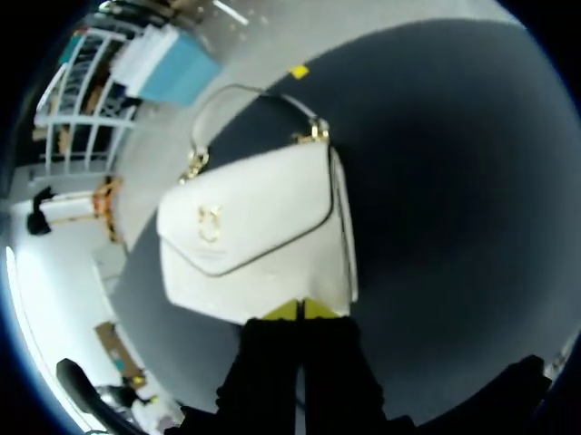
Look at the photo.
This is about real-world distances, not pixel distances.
Question: Distance, the spot at (263, 218) to the spot at (375, 239)? Round it.
Answer: About 9 centimeters.

Question: Looking at this photo, would you say the spot at (159, 252) is nearer to the camera than the handbag at (255, 227)? Reply YES or NO.
Answer: NO.

Question: Guess how far the spot at (399, 301) is from the lens. Round it.
Answer: About 15 centimeters.

Question: Depth order question: does the spot at (424, 237) come after the spot at (310, 282) going away from the camera? Reply YES or NO.
Answer: YES.

Question: For the log: distance between the spot at (159, 252) and the handbag at (255, 227)? Round it.
Answer: About 28 centimeters.

Question: Let me know the depth of the spot at (375, 239). Round it.
Answer: About 15 centimeters.

Question: For the log: distance between the spot at (310, 282) and the spot at (150, 318)? Round it.
Answer: About 53 centimeters.

Question: Between the spot at (424, 237) and the spot at (399, 301), how far is it? Round it.
Answer: About 6 centimeters.

